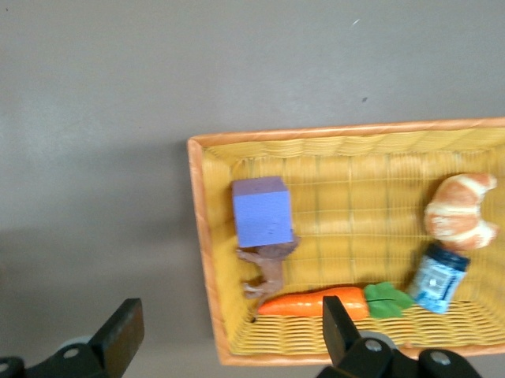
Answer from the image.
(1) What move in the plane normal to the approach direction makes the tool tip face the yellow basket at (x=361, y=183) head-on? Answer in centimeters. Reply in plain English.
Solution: You point straight at the yellow basket at (x=361, y=183) after moving 14.9 cm right and 4.3 cm up.
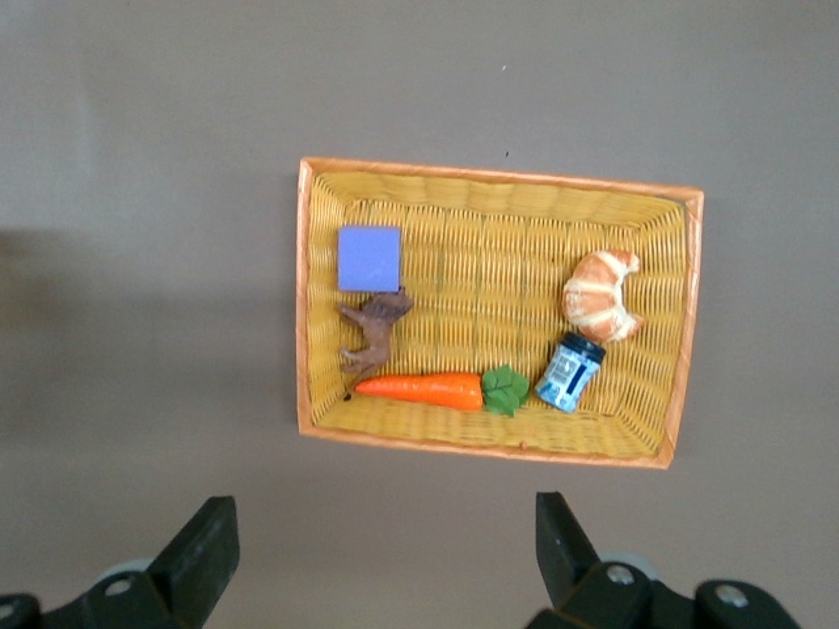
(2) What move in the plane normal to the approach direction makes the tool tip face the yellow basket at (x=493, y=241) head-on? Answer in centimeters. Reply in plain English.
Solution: You point straight at the yellow basket at (x=493, y=241) after moving 9.2 cm right and 9.5 cm up.
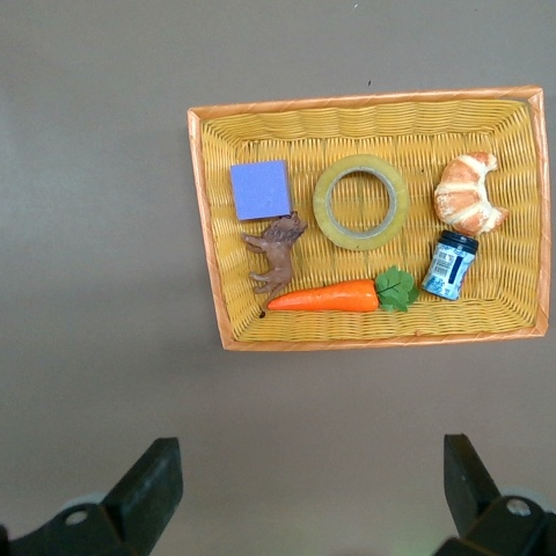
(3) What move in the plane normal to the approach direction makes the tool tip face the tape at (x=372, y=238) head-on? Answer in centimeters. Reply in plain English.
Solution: You point straight at the tape at (x=372, y=238) after moving 4.9 cm right and 6.6 cm up.
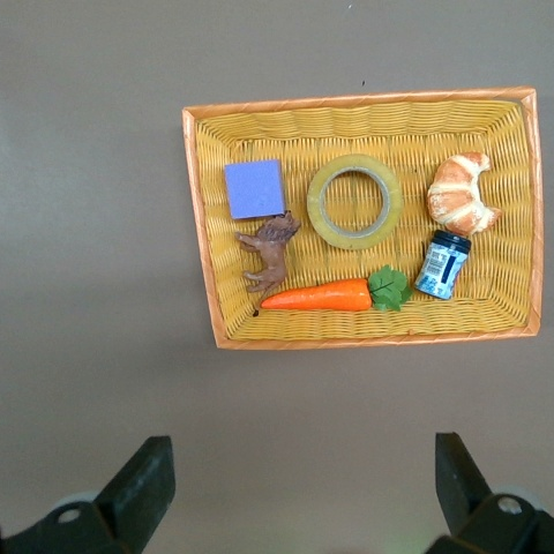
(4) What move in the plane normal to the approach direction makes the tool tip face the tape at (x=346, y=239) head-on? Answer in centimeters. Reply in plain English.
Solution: You point straight at the tape at (x=346, y=239) after moving 2.8 cm right and 6.3 cm up.
